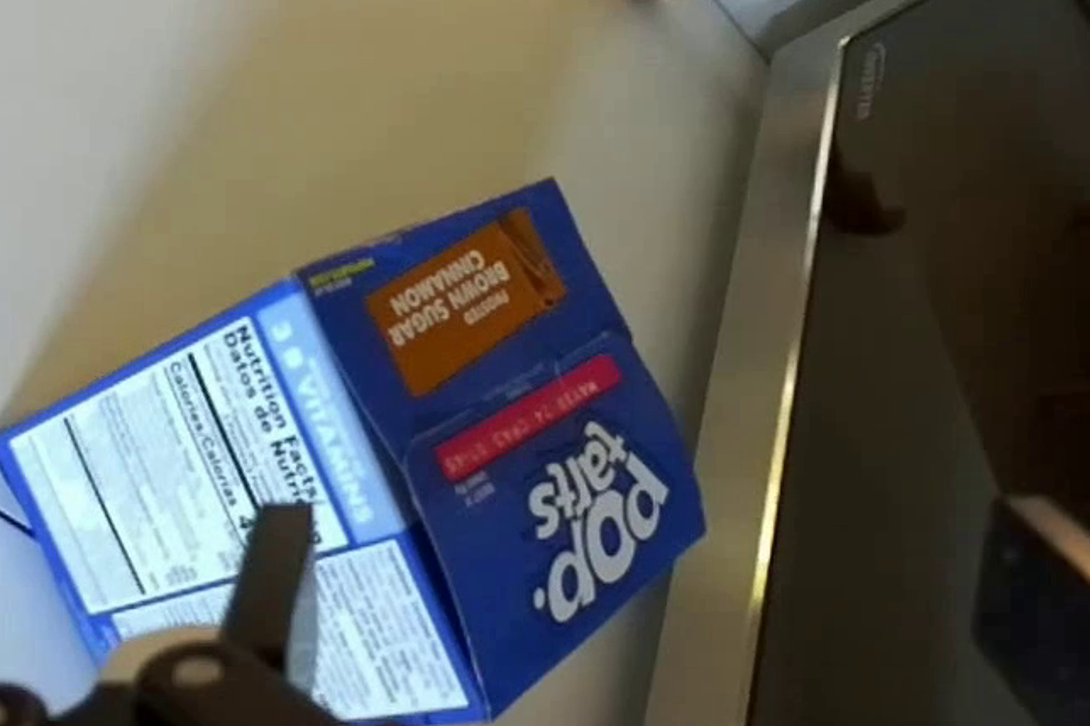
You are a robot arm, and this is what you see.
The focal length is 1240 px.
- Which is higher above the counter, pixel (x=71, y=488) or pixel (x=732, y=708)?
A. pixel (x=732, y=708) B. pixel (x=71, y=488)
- A
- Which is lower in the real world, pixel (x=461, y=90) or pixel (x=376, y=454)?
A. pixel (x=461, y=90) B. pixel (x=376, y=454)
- A
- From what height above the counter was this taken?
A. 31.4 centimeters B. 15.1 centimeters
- A
